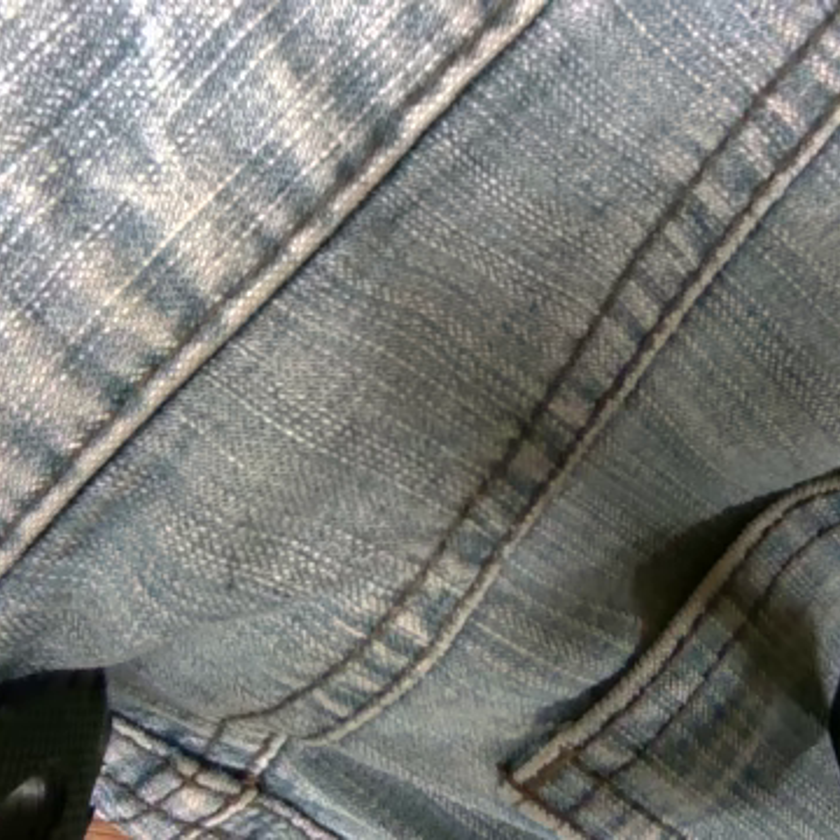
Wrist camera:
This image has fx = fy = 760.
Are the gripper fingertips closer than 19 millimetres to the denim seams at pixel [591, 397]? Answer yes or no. no
